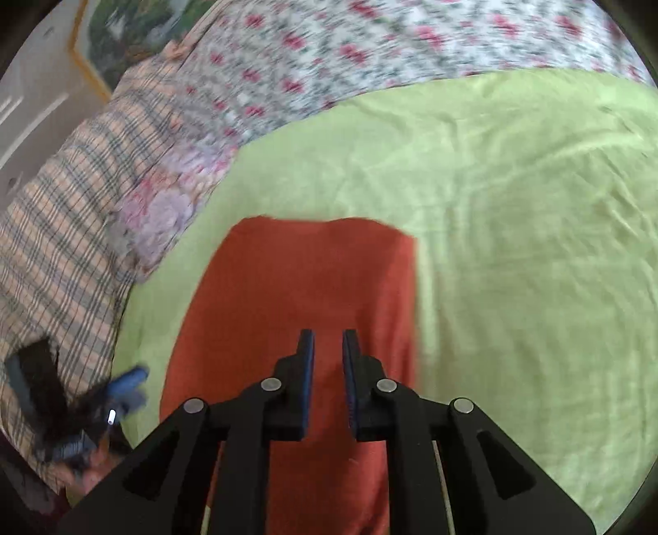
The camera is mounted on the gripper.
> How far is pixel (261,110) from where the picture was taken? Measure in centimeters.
Approximately 47.7 cm.
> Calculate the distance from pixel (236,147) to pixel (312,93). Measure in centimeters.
Approximately 28.5 cm.
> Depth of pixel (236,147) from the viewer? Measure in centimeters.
Approximately 59.6 cm.
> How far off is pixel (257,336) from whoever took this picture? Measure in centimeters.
Approximately 19.4 cm.
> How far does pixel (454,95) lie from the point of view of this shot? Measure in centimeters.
Approximately 27.0 cm.
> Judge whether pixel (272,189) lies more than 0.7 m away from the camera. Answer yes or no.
No.
